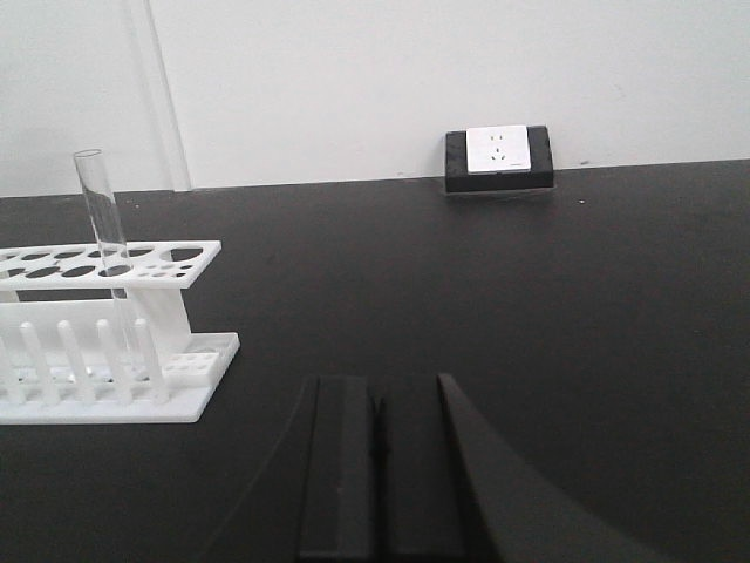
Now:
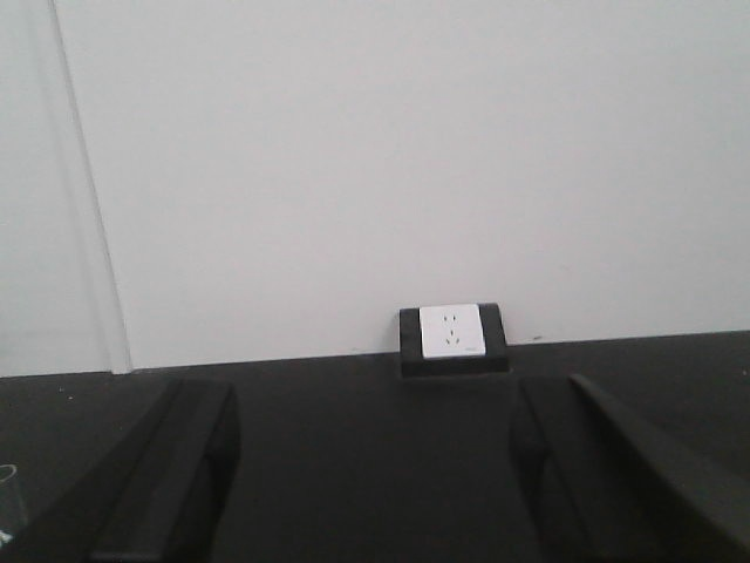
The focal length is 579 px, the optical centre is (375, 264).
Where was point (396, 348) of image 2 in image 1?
[441, 171]
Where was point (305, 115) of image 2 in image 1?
out of view
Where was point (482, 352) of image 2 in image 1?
[527, 167]
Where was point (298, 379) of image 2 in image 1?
[346, 195]
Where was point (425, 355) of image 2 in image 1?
[470, 171]
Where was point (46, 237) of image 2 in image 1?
[106, 54]
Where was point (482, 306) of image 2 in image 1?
[530, 128]
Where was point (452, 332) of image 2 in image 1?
[498, 150]
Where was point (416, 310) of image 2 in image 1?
[463, 132]
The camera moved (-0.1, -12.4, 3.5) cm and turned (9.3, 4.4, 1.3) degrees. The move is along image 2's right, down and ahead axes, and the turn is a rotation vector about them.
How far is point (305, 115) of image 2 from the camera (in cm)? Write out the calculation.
Match in image 1: out of view, so can't triangulate
Depth ≈ 79.8 cm
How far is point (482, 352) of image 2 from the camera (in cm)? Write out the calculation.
Match in image 1: (527, 167)
Lens distortion: small
With the camera's turn undone = (527, 167) rotated by (-9.3, -4.4, -1.3) degrees = (477, 260)
Disparity in y = 260 - 352 = -92 px
Pixels from centre = 260 - 264 = -4 px
Depth = (focal length · move down - pixels from centre · move ahead) / disparity = (579 · (-12.4) - (-4) · 3.5) / (-92) = (-7179.6 - (-14)) / (-92) = -7165.6 / (-92) = 77.9 cm
